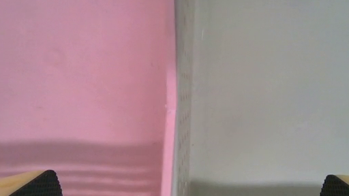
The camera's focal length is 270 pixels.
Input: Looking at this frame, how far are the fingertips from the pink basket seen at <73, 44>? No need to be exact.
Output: 179 mm
